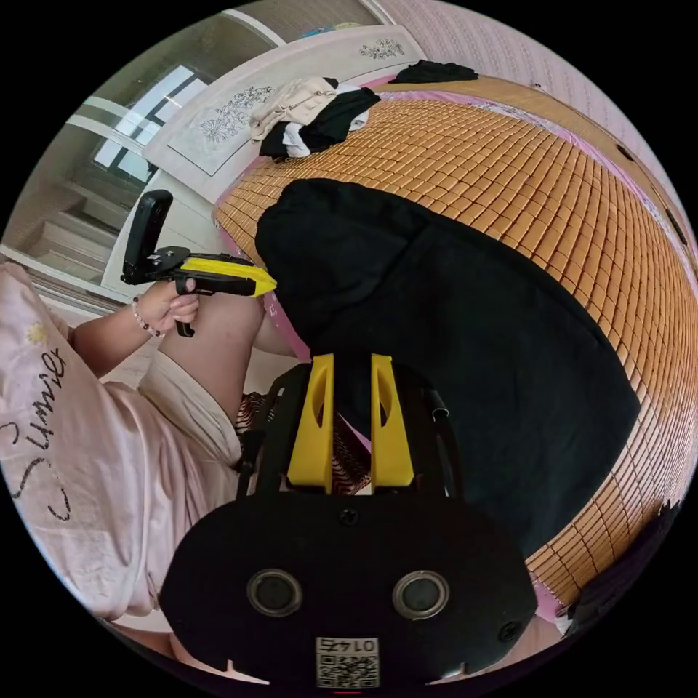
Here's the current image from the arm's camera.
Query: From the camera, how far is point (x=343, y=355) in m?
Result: 0.261 meters
